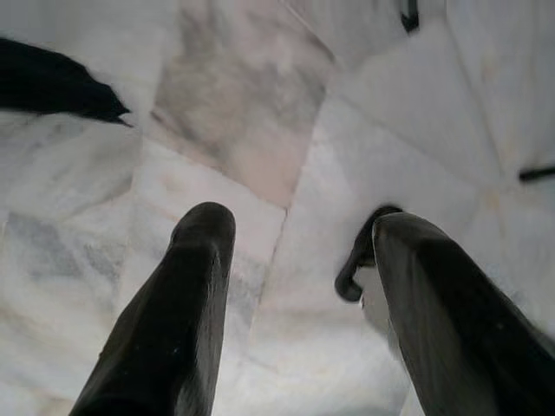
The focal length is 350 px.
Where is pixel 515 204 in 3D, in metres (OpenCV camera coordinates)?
(0.427, -0.010, 0.637)

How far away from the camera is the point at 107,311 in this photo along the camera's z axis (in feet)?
2.333

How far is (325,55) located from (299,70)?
0.054m

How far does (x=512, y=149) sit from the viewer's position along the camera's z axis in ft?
2.071

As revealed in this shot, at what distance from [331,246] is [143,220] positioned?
14.55 inches

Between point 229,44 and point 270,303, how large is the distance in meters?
0.499

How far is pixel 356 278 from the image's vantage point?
0.656 metres

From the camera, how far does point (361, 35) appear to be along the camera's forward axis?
63.7 cm

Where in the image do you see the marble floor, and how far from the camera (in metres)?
[260,113], 0.659 metres

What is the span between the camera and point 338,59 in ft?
2.107

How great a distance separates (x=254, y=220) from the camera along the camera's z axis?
66.9 centimetres

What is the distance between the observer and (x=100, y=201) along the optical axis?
2.295 feet

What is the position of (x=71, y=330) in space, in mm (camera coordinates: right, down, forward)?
(-433, 251, 724)

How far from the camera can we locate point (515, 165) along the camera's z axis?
63.2 centimetres

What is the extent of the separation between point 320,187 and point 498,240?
0.340 metres
